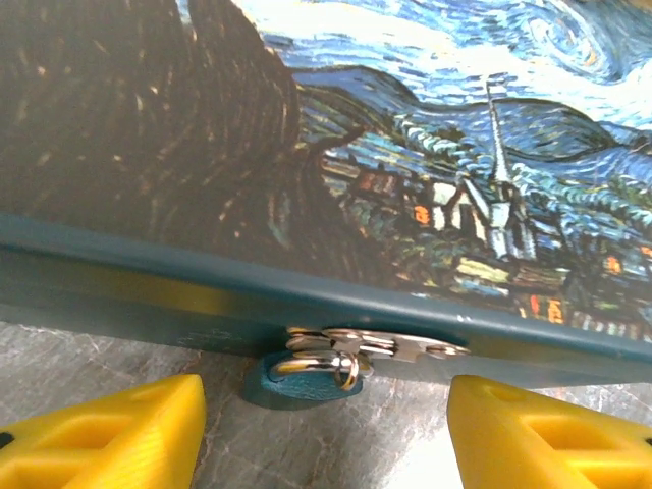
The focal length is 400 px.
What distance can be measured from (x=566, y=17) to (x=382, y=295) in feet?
0.276

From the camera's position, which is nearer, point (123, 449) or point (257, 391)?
point (123, 449)

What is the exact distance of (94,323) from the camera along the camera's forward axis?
0.086m

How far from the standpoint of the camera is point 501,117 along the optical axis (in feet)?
0.224

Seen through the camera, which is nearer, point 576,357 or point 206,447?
point 576,357

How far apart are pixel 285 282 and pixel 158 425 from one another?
0.044 m

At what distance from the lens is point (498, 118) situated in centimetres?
6.8

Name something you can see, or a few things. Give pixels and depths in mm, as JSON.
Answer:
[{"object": "padlock", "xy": [304, 375], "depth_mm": 80}]

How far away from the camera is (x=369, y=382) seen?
12.2 cm

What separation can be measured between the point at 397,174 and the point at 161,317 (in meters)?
0.050

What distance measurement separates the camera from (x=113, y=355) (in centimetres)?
10.3

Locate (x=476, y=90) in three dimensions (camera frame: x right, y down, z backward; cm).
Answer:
(2.7, -2.7, -6.9)

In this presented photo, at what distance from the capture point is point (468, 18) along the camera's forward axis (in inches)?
2.99

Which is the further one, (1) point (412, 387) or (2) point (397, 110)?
(1) point (412, 387)

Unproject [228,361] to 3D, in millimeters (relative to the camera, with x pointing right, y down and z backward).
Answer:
(-26, 32, -111)

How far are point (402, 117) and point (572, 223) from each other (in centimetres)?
3.3

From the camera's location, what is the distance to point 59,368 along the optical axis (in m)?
0.098

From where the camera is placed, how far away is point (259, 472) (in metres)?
0.103
